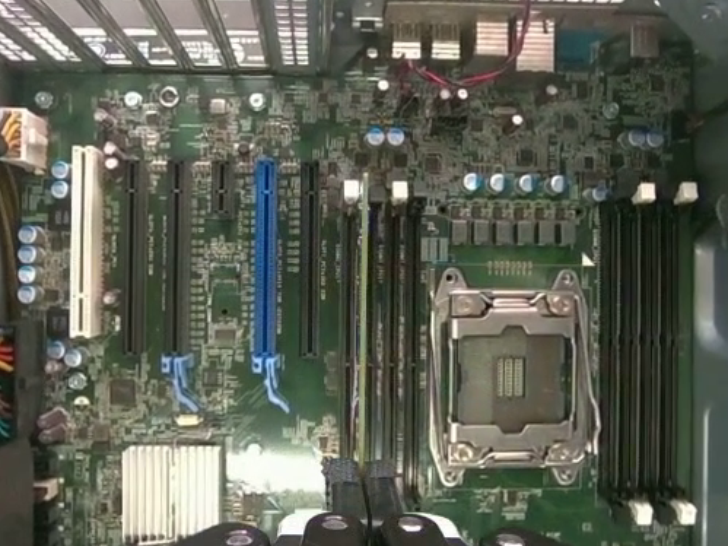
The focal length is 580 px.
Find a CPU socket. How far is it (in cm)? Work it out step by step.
Position in the image: (509, 377)
Endpoints: (512, 290), (514, 468)
Size in the image = sqrt((514 - 512)^2 + (468 - 290)^2) = 178 px
Actual size ≈ 8.4 cm
Depth = focal length * actual size / size in the image = 580 * 8.4 / 178 = 27.4 cm
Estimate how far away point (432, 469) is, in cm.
27.3
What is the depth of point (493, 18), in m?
0.249
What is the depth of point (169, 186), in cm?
26.4
